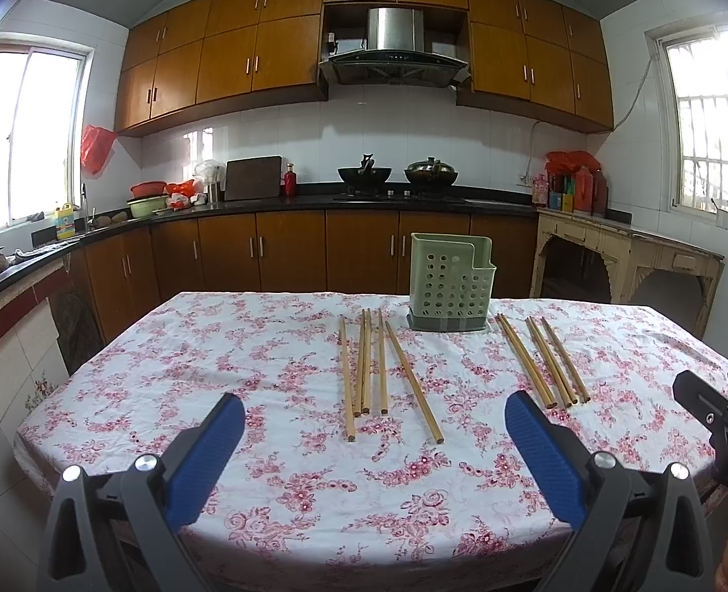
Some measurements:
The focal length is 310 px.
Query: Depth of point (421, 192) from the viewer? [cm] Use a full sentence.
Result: The estimated depth of point (421, 192) from the camera is 180.8 cm.
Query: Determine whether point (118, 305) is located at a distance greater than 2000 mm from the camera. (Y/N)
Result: N.
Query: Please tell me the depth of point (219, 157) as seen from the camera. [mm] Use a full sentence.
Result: Relative to the camera, point (219, 157) sits at a depth of 2011 mm.
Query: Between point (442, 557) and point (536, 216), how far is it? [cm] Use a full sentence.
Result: In the real scene, point (536, 216) and point (442, 557) are separated by 176.6 cm, point to point.
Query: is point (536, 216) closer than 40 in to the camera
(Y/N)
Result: N.
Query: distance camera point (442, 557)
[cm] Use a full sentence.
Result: In camera coordinates, point (442, 557) has a depth of 15.3 cm.
